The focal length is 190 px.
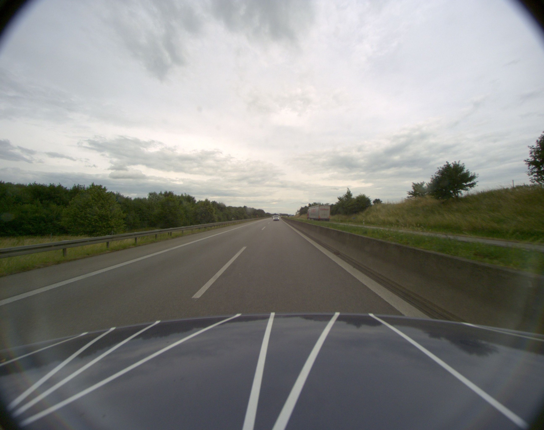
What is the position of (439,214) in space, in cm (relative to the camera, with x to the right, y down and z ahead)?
(2203, -38, 2529)

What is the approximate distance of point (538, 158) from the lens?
52.4ft

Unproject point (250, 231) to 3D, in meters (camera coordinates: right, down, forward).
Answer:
(-2.42, 1.52, 20.92)

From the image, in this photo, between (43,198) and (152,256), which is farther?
(43,198)

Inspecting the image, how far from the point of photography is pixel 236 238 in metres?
14.3

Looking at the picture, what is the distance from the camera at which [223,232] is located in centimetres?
1976

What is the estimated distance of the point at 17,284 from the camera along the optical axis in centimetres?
520

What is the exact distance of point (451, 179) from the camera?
25.1 meters

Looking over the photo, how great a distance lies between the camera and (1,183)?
123 ft

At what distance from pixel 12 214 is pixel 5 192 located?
12.6 metres

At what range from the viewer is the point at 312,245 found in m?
10.3

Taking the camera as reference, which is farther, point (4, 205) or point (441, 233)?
point (4, 205)

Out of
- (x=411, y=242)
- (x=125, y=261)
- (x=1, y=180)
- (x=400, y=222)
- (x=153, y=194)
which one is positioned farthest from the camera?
(x=153, y=194)

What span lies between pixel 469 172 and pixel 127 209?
60.7 m

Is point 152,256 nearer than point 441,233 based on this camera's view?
Yes

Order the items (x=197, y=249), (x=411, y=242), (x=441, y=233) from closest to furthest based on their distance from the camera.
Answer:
(x=411, y=242) < (x=197, y=249) < (x=441, y=233)

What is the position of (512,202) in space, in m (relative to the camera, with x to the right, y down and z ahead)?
(23.36, -1.38, 18.65)

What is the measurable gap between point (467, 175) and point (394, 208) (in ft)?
47.6

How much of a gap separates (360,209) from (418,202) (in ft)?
60.7

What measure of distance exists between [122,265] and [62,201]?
55382mm

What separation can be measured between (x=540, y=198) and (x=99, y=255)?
33353 millimetres

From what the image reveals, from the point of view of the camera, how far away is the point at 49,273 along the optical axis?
6179mm

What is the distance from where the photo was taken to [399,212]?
112 feet
